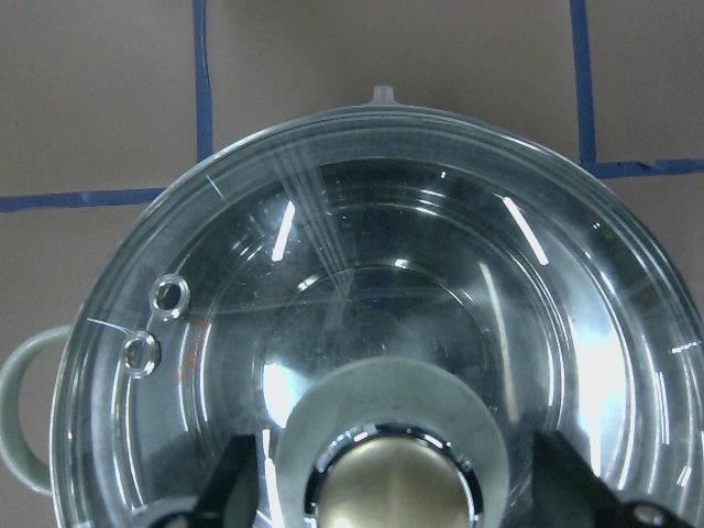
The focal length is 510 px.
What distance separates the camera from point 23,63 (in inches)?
12.92

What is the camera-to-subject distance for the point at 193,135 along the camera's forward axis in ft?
1.06

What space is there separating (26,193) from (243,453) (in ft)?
0.93

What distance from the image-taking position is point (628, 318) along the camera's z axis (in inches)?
7.56

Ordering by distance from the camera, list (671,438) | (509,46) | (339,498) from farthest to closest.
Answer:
(509,46)
(671,438)
(339,498)

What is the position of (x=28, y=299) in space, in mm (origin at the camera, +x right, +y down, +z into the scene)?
(-215, 25, 329)

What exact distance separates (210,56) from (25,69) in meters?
0.12

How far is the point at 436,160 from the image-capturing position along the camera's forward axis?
0.639ft

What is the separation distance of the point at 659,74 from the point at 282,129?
10.29 inches

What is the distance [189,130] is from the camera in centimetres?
32.4

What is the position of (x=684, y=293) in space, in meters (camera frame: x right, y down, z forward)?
(0.115, 0.011, 0.178)

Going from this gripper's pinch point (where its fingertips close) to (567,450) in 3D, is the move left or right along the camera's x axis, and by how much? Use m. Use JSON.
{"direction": "right", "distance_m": 0.044}

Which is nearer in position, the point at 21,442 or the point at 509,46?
the point at 21,442

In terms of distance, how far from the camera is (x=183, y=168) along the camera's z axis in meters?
0.32

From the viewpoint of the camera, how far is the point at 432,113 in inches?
7.30

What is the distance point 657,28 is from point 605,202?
0.687 feet

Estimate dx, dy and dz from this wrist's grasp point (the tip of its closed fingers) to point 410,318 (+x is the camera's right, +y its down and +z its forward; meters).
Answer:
(0.012, -0.034, 0.067)

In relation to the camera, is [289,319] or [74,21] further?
[74,21]

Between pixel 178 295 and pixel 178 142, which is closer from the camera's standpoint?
pixel 178 295

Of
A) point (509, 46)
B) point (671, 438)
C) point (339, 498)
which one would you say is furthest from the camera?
point (509, 46)

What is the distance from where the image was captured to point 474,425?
0.15m

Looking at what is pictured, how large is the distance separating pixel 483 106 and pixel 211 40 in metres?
0.18

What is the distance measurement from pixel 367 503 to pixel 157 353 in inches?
4.20

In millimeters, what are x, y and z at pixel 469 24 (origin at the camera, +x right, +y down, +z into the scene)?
(70, -149, 320)

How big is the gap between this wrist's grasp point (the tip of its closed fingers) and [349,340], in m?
0.07

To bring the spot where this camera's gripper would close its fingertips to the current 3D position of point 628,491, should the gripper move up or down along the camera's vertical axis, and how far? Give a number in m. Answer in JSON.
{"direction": "down", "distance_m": 0.030}

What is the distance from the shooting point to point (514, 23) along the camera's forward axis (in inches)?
12.56
